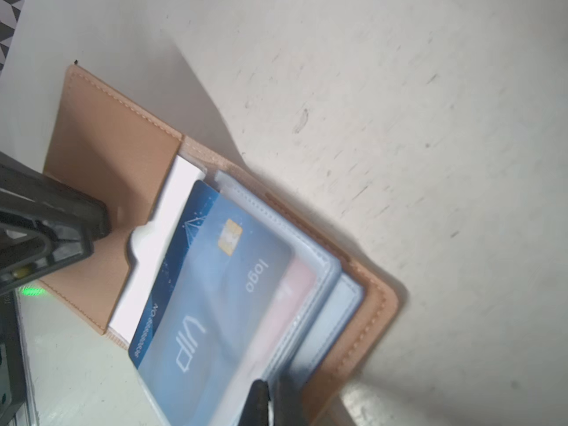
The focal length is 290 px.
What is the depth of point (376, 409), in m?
0.09
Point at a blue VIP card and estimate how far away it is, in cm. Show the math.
Pixel: (227, 260)
Edges: (157, 403), (246, 212)
Size in the image = √((246 - 157)² + (403 - 212)²) = 211 px
True size ≈ 8.4 cm
Depth = focal length × true size / size in the image = 290 × 8.4 / 211 = 11.5 cm
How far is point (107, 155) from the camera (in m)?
0.14
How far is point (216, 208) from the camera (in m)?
0.11
